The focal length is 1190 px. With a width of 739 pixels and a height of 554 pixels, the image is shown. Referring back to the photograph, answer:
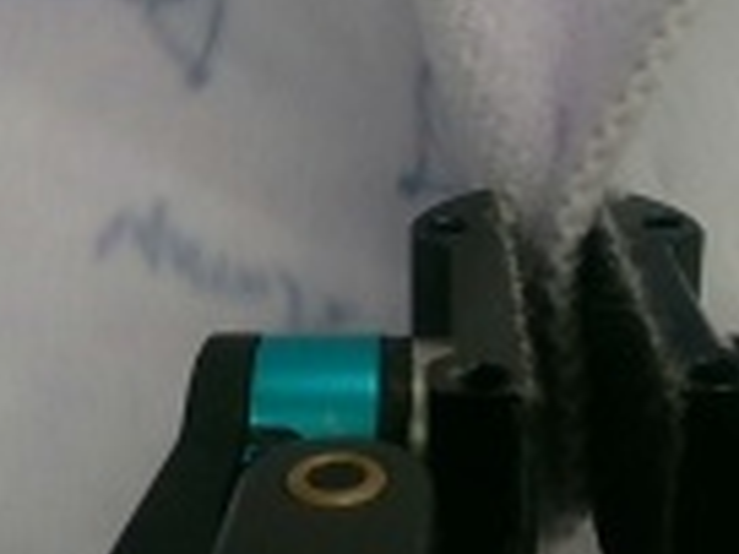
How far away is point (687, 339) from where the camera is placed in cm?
8.0

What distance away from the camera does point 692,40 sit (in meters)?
0.119

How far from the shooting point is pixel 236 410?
0.268 feet

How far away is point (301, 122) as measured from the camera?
0.127m

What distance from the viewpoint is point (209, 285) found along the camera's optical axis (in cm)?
12.2

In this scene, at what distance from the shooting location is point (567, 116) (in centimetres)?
10.8

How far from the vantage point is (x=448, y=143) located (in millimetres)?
110

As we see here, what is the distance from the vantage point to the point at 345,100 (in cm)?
11.7

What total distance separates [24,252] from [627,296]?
66 mm

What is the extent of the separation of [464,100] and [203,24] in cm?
4.0

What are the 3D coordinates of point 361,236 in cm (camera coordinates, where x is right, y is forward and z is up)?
(-0.1, 11.7, 0.4)

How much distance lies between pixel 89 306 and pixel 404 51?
0.134 feet

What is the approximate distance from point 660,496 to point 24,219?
0.248ft

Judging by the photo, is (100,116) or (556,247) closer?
(556,247)

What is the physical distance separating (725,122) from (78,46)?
0.236 feet

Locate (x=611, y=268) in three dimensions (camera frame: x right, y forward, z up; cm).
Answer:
(1.9, 9.1, 0.1)

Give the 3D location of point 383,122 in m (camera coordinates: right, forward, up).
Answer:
(0.001, 0.113, 0.015)

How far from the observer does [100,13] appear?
0.444ft
